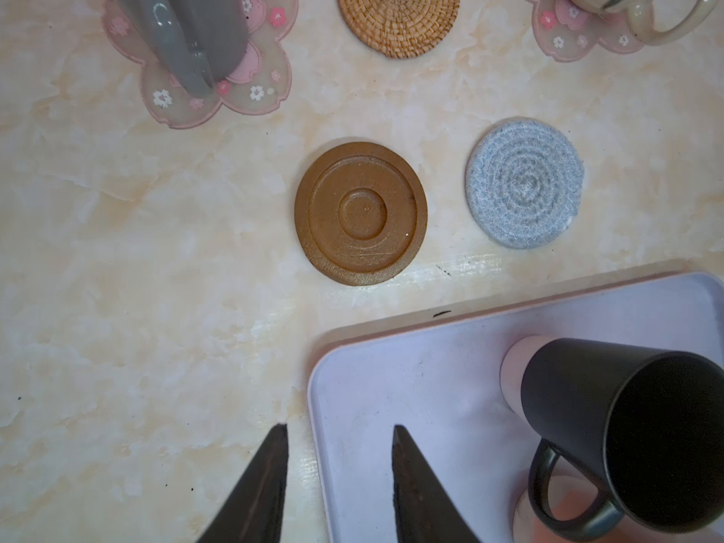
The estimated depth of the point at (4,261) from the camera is 21.0 cm.
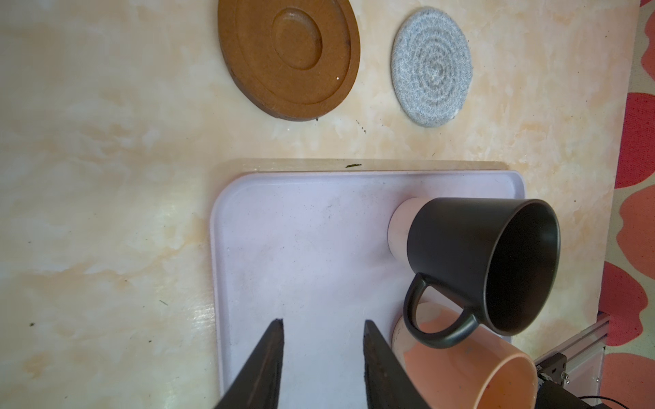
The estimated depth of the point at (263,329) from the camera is 19.2 cm.
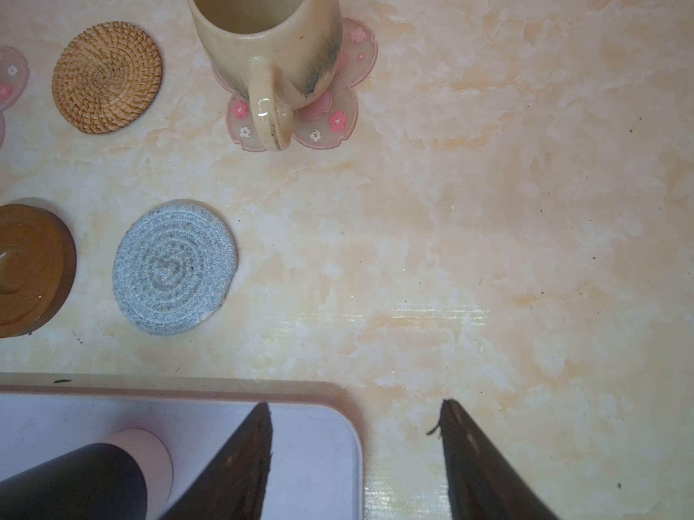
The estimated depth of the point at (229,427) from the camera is 24.2 cm.
